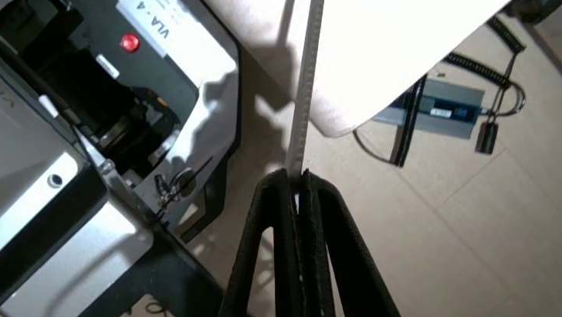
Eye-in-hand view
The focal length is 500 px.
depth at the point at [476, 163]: 1130 millimetres
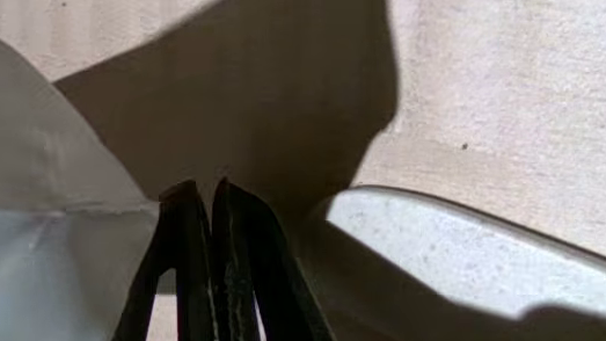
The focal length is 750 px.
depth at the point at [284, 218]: 127 millimetres
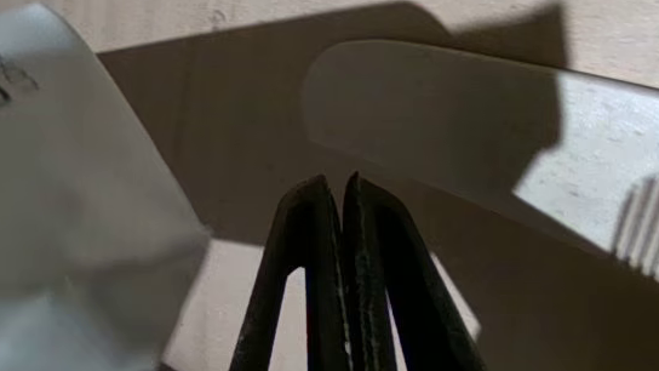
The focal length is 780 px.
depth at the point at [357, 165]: 154 millimetres
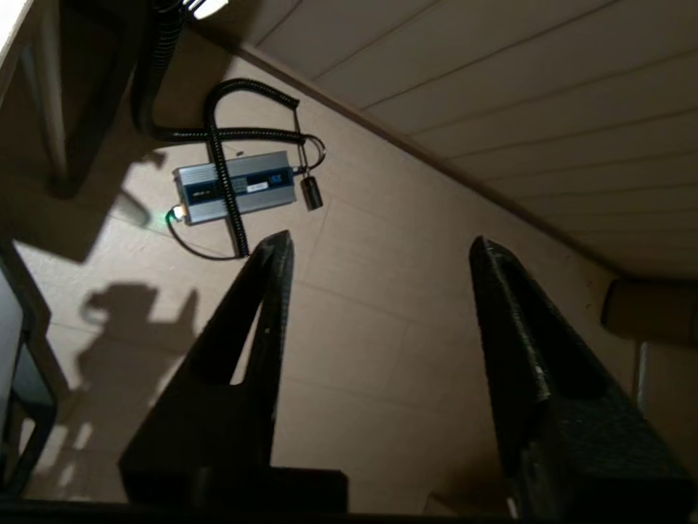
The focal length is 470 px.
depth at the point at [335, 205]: 1056 millimetres
